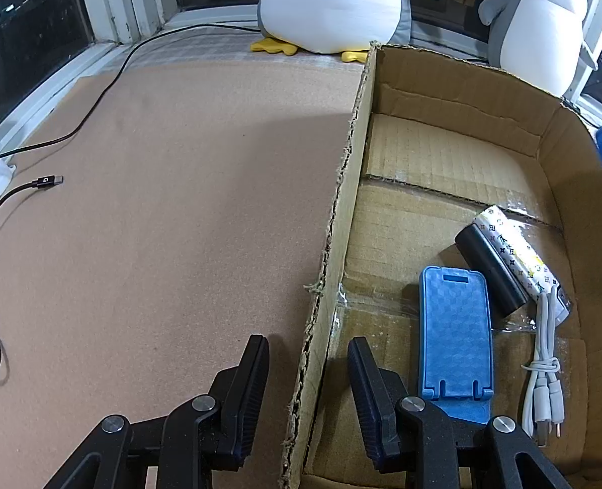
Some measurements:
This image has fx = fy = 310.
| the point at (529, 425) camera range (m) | 0.090 |
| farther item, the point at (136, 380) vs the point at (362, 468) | point at (136, 380) |
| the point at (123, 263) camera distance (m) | 0.158 |
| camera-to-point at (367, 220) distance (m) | 0.167 |
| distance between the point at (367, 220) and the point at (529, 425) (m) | 0.135 |
